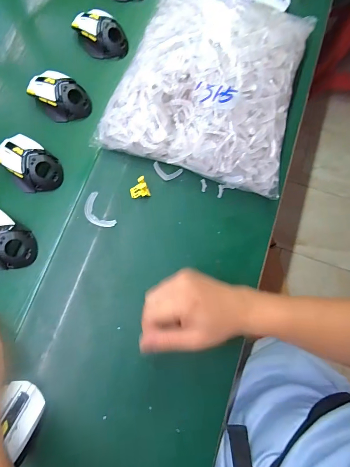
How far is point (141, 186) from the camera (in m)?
0.422
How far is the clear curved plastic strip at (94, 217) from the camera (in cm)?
44.1
